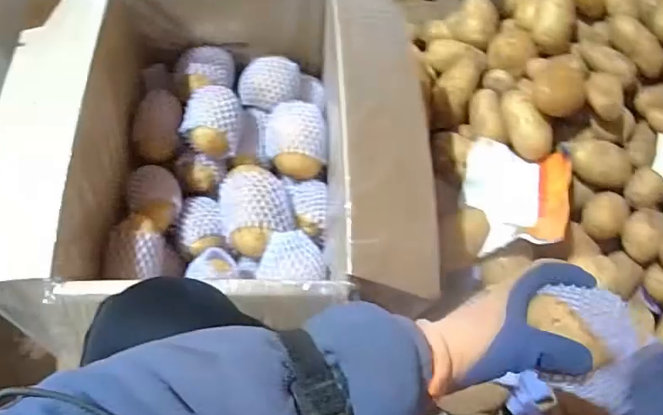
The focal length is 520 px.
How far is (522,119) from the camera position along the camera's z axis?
2.502 ft

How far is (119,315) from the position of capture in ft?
1.24

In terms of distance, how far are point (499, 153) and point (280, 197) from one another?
362mm

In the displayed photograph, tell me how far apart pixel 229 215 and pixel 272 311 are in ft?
0.69

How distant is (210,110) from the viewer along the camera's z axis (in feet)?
2.21

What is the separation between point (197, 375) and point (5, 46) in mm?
655

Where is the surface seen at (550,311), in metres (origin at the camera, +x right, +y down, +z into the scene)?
(0.167, 0.068, 0.361)

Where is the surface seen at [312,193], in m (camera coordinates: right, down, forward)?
(-0.025, -0.018, 0.699)

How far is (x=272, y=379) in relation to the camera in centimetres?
27.9

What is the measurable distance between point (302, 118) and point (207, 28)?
0.642 feet

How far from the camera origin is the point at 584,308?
0.34m

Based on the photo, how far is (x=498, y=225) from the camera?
2.416 ft

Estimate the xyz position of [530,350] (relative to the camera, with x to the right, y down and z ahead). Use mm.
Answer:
(140, 89, 329)

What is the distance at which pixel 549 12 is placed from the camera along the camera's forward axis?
86.3 cm

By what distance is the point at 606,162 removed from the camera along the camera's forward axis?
0.73 meters

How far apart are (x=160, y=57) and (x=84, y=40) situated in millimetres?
162

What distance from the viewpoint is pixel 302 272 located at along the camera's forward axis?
0.59 m
